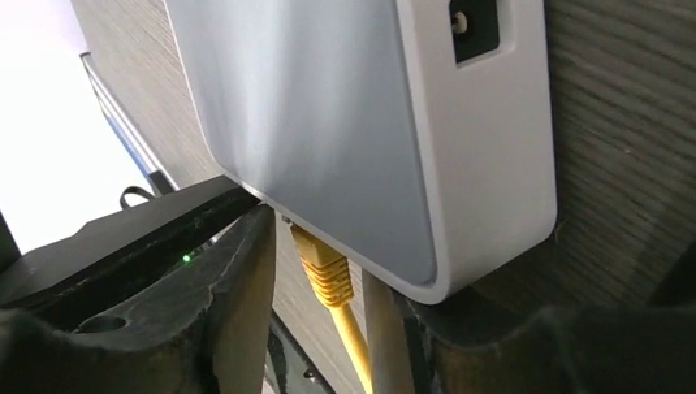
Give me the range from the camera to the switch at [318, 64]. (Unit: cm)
9 centimeters
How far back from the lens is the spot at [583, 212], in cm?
9 centimeters
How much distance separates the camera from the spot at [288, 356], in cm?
33 centimeters
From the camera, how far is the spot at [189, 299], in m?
0.09 meters
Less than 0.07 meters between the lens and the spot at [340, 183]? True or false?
false
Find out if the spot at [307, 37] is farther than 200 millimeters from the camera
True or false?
false
